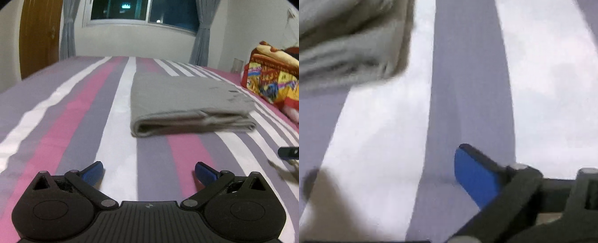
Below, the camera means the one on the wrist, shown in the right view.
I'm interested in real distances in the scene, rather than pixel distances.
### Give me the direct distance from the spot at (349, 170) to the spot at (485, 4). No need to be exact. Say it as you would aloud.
fourteen centimetres

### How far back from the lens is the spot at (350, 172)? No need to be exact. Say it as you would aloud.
fifteen centimetres

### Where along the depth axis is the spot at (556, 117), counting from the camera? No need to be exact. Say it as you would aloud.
fourteen centimetres

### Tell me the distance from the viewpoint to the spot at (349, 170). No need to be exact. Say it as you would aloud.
fifteen centimetres

